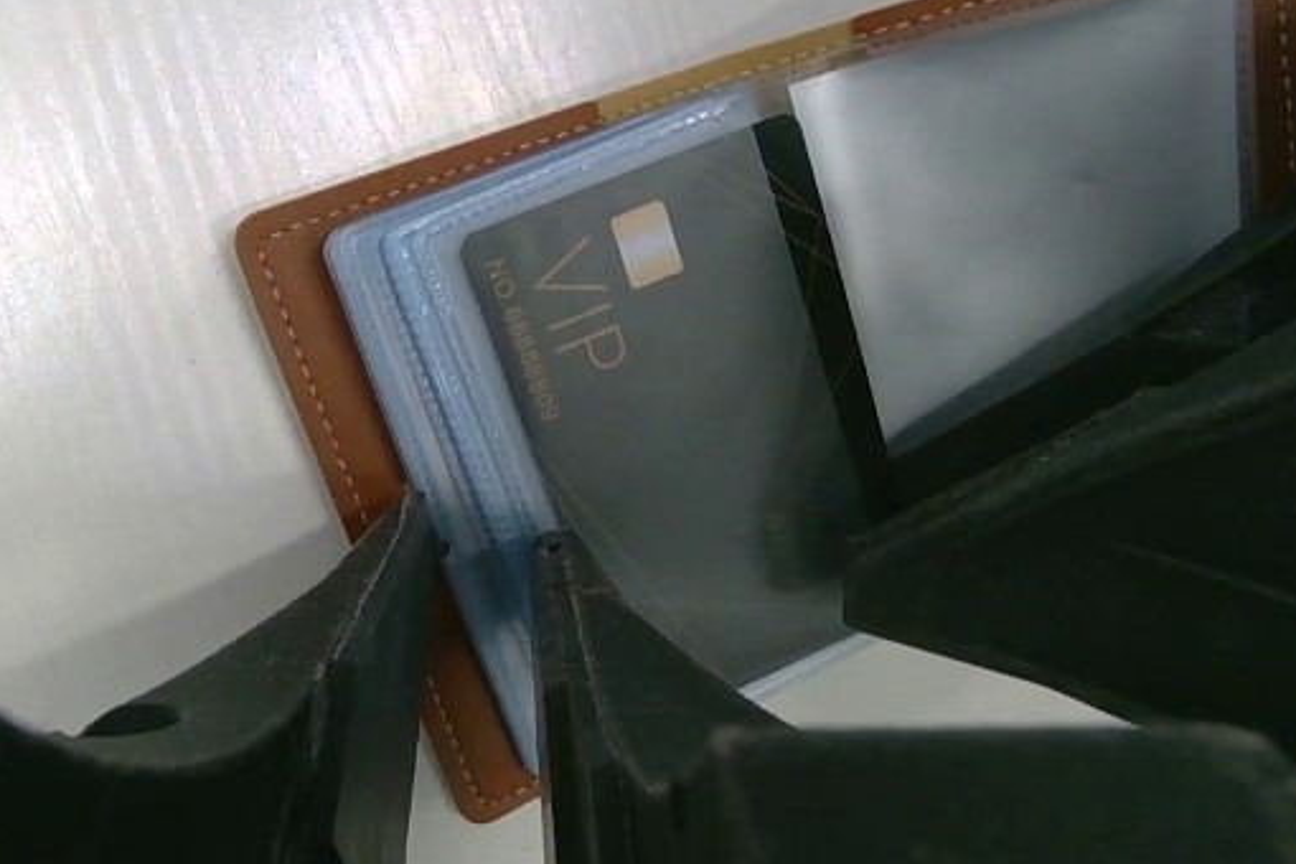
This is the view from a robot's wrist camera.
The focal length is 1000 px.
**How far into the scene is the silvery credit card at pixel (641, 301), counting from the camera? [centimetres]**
around 14.6 cm

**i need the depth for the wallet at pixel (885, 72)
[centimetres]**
around 14.8 cm

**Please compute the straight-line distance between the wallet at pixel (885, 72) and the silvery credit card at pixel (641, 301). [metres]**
around 0.051 m

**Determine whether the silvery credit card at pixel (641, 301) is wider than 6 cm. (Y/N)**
N

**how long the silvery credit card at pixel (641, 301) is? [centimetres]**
around 8.2 cm

